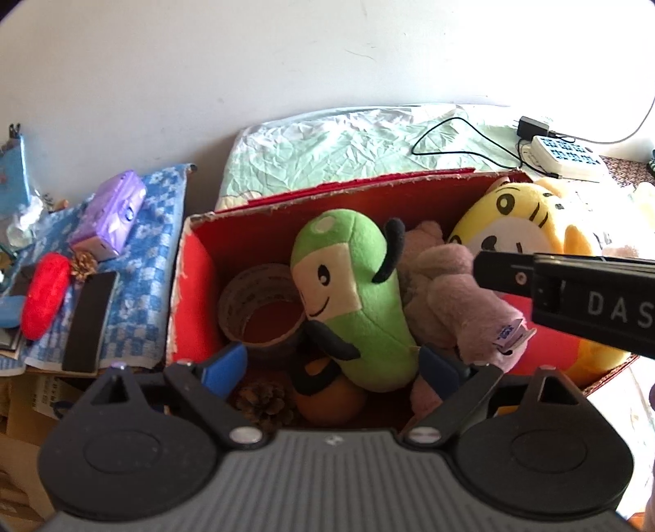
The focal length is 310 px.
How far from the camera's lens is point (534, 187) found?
0.637ft

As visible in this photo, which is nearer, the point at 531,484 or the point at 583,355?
the point at 531,484

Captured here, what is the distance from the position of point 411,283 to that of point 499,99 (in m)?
0.655

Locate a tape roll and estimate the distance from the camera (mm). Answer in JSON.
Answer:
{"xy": [262, 303], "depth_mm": 313}

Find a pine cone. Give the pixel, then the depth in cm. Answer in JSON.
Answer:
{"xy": [266, 399], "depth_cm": 21.9}

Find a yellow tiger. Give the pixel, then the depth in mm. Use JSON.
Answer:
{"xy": [516, 221], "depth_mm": 188}

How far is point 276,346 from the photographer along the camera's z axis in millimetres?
231

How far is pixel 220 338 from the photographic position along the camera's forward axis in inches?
9.36

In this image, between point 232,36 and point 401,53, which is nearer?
point 232,36

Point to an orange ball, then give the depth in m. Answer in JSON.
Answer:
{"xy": [332, 403], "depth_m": 0.204}

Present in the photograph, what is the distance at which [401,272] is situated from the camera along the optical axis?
0.756ft

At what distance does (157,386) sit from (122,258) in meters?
0.435

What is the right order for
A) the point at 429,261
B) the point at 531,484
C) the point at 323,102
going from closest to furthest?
1. the point at 531,484
2. the point at 429,261
3. the point at 323,102

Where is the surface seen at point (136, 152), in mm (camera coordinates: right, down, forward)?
(-469, -280, 559)

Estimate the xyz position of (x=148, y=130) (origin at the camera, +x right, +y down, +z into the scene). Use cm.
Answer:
(-41.9, -31.5, 52.7)

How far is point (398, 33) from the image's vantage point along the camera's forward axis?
0.453 metres

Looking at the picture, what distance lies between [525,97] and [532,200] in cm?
63.9

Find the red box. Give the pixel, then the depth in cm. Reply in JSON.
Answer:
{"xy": [197, 295], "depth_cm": 20.9}

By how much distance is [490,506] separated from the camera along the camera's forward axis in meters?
0.036

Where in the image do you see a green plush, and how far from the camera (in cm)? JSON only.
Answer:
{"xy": [352, 303], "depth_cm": 18.7}

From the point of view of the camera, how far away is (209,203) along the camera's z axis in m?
0.721

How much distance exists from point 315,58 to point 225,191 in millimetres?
319

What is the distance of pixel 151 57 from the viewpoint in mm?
400
